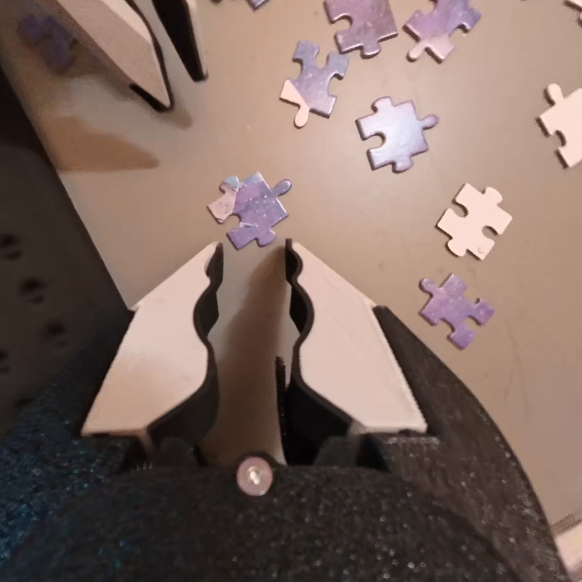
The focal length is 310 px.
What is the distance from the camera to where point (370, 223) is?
16.6 cm

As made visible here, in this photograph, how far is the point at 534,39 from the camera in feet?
0.563

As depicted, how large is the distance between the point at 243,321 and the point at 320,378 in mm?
90

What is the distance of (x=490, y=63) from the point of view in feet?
0.554

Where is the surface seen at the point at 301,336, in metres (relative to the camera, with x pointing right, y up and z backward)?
(0.002, -0.013, -0.091)

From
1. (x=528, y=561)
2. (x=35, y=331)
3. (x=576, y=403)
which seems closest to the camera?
(x=528, y=561)

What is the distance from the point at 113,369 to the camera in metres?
0.071

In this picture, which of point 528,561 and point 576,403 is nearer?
point 528,561

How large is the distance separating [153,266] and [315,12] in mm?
151

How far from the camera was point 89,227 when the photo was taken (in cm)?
14.2

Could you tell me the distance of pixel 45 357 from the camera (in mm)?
124

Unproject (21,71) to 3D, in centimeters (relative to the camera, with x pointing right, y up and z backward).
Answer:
(-12.9, 10.5, -13.1)

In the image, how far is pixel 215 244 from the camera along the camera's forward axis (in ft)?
0.421

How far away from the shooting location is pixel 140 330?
0.270ft

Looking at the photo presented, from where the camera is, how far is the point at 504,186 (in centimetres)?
17.6

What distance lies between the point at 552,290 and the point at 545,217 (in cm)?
3.9

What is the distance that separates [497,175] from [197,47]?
6.27 inches

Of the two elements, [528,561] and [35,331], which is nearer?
[528,561]

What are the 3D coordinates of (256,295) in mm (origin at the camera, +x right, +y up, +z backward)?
(-20, -2, -159)

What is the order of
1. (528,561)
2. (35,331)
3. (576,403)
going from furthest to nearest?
(576,403), (35,331), (528,561)
